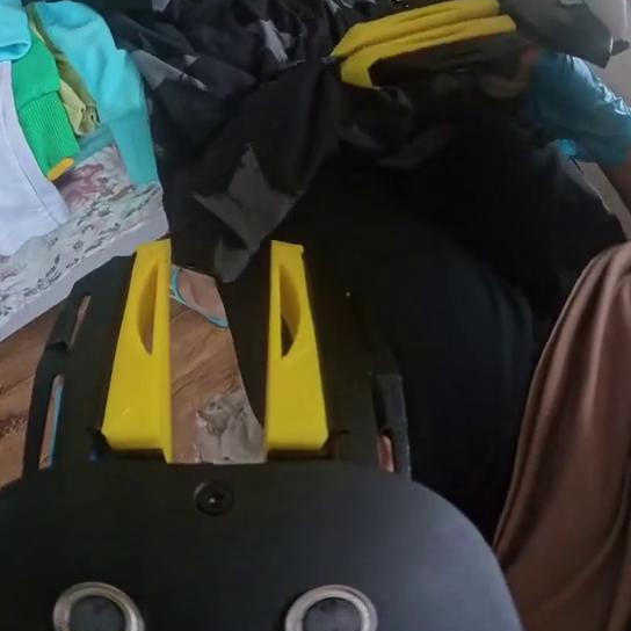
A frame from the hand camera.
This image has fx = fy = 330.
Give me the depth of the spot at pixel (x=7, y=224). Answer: 20.0 cm.
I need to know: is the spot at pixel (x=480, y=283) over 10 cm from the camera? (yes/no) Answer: Yes.
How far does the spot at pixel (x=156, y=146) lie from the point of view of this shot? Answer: 22.3 cm.
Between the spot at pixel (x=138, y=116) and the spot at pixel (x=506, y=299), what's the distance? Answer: 34.6 cm.
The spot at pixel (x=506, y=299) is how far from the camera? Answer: 24.6 cm.
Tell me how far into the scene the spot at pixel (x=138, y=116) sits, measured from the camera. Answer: 21.9 cm.
